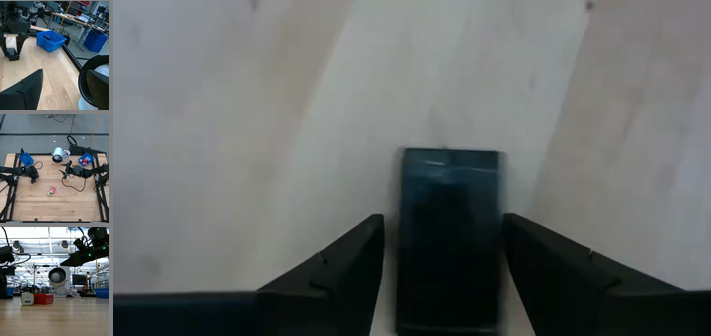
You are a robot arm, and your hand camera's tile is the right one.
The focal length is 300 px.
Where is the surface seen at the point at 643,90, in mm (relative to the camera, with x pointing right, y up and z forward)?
(88, 31, 115)

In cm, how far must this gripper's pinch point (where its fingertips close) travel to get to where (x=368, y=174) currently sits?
3.2

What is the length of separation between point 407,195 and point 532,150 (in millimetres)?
51

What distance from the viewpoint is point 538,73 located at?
116 mm

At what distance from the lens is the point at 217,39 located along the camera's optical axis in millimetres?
119

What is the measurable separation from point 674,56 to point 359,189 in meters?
0.132

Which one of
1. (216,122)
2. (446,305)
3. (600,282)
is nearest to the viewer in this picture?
(600,282)

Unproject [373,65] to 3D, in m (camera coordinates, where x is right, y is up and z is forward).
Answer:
(-0.016, 0.041, 0.117)

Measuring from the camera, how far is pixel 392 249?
0.343 ft

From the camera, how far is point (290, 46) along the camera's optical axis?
11.9 centimetres

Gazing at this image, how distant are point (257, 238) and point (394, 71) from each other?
8.2cm

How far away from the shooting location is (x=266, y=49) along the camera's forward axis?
4.67 inches

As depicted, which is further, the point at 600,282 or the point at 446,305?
the point at 446,305

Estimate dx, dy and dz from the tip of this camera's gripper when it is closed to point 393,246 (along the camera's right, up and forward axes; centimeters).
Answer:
(-1.7, -0.7, -0.5)

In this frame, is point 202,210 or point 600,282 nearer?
point 600,282

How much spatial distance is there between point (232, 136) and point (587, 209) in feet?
0.445

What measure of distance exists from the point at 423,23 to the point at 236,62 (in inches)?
2.98

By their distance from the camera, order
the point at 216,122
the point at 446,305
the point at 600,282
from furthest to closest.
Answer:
the point at 216,122
the point at 446,305
the point at 600,282

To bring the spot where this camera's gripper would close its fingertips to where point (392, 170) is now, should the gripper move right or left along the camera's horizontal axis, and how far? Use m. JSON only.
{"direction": "left", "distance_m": 0.018}

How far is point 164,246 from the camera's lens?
0.113 m

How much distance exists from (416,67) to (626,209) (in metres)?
0.094

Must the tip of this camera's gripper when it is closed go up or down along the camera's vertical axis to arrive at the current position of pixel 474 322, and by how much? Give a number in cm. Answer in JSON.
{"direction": "down", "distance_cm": 3.0}

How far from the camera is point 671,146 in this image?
0.112 metres

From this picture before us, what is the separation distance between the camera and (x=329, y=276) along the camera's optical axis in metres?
0.063

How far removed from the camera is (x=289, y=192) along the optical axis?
112 millimetres

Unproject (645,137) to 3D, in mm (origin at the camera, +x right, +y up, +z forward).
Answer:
(87, 13, 113)

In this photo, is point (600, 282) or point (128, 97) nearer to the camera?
point (600, 282)
